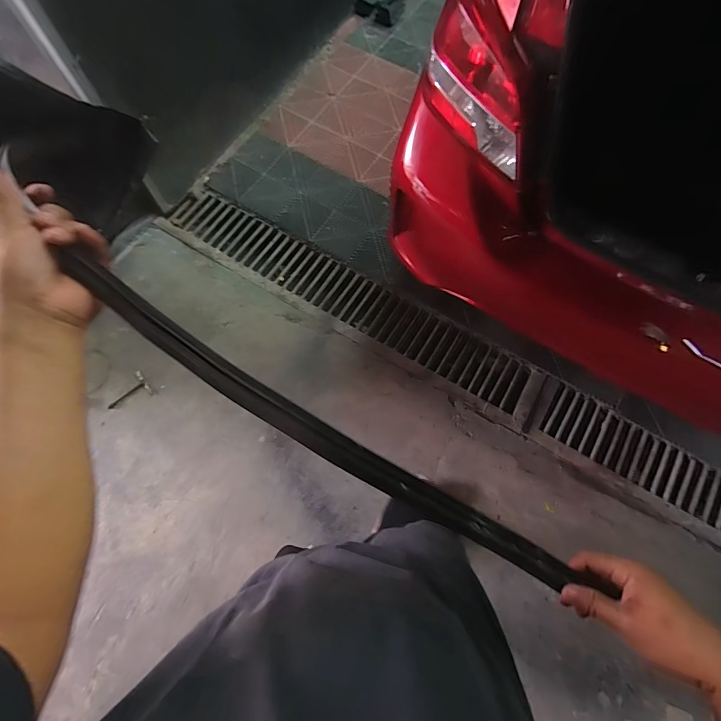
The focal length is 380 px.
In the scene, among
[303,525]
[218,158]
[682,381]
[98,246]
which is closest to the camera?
[98,246]

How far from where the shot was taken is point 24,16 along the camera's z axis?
1.077 metres

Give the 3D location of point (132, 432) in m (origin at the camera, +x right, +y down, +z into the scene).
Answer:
(-0.873, 0.274, 1.451)

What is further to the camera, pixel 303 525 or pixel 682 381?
pixel 682 381

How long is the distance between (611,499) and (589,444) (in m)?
0.225

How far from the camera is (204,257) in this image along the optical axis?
168.7cm

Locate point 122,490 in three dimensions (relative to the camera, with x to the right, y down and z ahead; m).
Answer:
(-0.873, 0.476, 1.393)

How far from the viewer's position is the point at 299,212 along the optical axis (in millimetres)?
1781

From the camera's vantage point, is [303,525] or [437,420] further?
[437,420]

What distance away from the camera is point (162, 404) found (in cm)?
148.0

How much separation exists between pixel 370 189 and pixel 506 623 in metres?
1.851

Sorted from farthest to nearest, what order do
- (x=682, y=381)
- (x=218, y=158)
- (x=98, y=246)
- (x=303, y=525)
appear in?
(x=218, y=158) → (x=682, y=381) → (x=303, y=525) → (x=98, y=246)

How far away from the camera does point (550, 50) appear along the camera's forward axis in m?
0.651

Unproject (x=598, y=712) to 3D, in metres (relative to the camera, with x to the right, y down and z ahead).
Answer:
(0.709, 1.051, 1.133)

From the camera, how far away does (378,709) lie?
0.238 metres

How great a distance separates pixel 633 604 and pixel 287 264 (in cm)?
162.3

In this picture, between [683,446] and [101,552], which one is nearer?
[101,552]

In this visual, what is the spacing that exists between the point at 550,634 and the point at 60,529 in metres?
1.444

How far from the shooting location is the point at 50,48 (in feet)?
3.726

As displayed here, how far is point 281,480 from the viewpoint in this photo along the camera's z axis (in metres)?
1.289

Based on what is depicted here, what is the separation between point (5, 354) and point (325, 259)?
4.903 ft

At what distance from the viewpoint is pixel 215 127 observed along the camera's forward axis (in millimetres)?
1896

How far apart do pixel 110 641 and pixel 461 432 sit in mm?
1357
